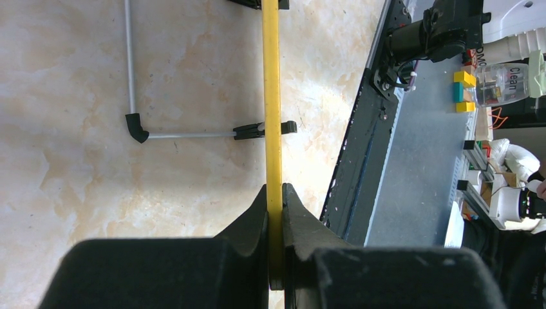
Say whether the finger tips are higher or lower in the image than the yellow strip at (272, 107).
lower

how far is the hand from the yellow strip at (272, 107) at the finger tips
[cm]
5.8 centimetres

